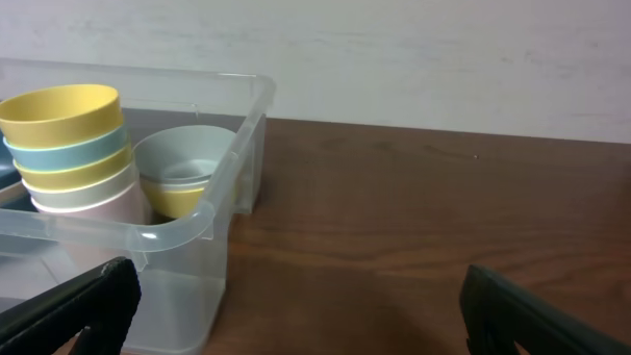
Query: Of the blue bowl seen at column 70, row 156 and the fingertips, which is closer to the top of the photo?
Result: The blue bowl seen at column 70, row 156
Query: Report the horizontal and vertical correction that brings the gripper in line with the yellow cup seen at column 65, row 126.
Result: 14.4 cm left, 0.7 cm up
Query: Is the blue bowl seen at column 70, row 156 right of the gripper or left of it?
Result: Left
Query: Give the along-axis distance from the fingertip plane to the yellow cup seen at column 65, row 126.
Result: 12.7 cm
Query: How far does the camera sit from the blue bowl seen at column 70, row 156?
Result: 21.9 cm
